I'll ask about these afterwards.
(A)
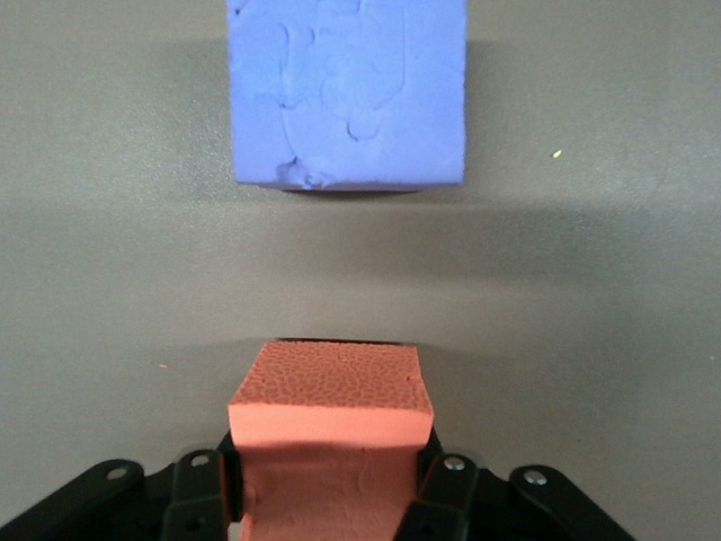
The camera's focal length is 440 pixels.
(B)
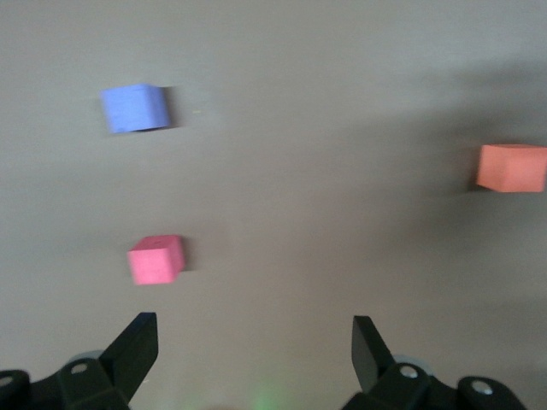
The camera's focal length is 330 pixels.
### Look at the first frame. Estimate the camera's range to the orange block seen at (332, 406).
4.9 inches

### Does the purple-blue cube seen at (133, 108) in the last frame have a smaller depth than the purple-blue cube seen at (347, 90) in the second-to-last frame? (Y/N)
N

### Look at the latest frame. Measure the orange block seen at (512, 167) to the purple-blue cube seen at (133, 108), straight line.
21.0 inches

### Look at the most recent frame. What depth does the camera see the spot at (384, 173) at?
20.7 inches

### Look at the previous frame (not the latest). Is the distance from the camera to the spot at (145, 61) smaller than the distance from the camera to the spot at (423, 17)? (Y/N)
N

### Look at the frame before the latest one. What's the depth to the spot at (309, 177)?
4.4 inches

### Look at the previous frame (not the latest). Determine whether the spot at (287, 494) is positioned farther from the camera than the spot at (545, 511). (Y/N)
Y

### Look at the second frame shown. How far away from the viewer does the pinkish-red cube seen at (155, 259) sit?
20.1 inches

